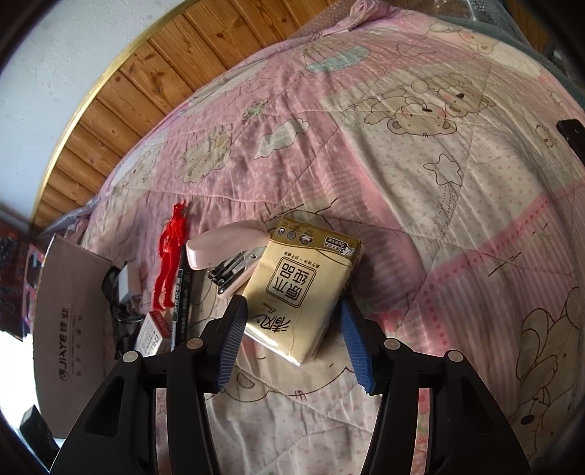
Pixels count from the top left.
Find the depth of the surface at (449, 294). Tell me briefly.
Roughly 10.1 cm.
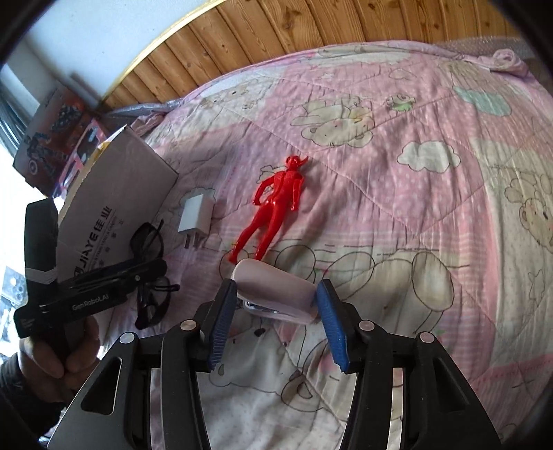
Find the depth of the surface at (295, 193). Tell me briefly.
Roughly 17.4 cm.
